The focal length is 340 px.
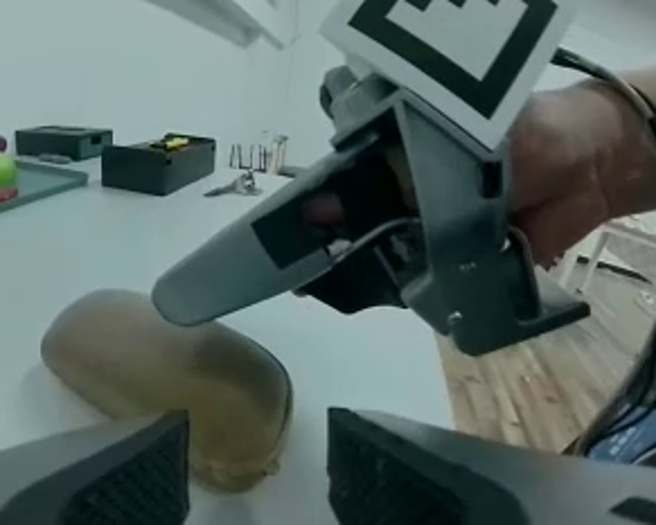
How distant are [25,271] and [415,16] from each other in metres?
0.40

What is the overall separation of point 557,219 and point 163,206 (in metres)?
0.53

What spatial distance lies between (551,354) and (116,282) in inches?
81.64

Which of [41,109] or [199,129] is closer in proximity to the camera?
[41,109]

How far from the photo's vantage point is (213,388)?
0.16m

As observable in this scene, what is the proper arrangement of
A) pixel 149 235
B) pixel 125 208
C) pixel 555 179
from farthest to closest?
pixel 125 208, pixel 149 235, pixel 555 179

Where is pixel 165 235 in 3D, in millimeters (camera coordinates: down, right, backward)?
(-35, -214, -415)

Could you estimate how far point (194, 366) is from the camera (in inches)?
6.63

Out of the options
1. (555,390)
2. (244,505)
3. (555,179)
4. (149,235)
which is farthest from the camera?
(555,390)

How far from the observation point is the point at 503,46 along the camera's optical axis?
108 mm

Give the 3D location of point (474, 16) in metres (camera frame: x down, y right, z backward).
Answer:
(-0.088, 0.057, -0.106)

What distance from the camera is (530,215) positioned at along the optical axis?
0.14m

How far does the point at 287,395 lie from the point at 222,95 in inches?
89.52

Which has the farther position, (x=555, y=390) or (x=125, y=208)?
(x=555, y=390)

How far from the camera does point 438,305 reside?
14.8 cm

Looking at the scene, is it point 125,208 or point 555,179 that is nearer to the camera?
point 555,179

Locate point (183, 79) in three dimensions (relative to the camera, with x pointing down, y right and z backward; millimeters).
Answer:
(-949, -717, -1504)

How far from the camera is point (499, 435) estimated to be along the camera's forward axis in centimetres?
117.8

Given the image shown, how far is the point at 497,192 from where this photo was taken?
11.8cm

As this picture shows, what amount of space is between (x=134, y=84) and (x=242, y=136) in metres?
1.48

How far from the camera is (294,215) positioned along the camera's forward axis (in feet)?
0.42

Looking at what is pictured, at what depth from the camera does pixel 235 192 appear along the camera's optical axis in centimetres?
64.7

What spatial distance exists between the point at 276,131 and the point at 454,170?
3.29 m
